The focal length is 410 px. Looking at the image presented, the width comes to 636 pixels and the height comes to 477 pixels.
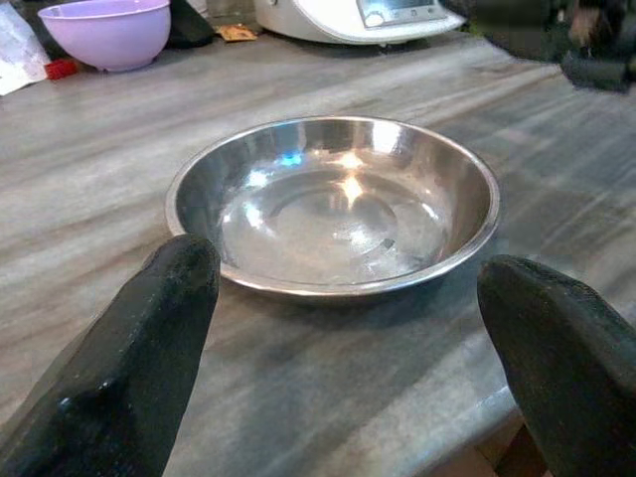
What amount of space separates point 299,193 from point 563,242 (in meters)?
0.138

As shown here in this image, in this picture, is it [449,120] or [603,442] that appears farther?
[449,120]

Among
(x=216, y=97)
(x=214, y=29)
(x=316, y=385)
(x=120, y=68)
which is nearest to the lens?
(x=316, y=385)

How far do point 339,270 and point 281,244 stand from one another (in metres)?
0.034

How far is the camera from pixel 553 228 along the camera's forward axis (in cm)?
20.2

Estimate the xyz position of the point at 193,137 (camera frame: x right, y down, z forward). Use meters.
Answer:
(-0.098, -0.077, 0.310)

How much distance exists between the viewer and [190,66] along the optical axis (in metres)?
0.471

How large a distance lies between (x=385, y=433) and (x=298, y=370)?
37 millimetres

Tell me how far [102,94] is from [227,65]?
0.137 metres

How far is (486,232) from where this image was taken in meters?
0.159

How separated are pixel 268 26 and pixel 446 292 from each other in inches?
19.91

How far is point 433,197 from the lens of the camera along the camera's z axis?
0.737ft

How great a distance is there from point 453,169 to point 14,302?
22.3 centimetres

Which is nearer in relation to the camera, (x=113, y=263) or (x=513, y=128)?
(x=113, y=263)

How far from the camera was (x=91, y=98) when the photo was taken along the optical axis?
15.76 inches

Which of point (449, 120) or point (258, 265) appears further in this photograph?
point (449, 120)

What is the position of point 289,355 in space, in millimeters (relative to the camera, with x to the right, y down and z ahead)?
(-12, 44, 150)

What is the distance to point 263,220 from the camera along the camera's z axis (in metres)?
0.216

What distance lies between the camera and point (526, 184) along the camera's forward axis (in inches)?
9.16

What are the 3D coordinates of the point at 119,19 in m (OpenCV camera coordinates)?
(-0.216, -0.235, 0.431)

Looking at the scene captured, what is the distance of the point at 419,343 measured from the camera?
5.99 inches

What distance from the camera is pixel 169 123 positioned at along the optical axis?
0.337m

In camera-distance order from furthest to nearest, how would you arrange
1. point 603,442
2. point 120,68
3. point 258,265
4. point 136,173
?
1. point 120,68
2. point 136,173
3. point 258,265
4. point 603,442
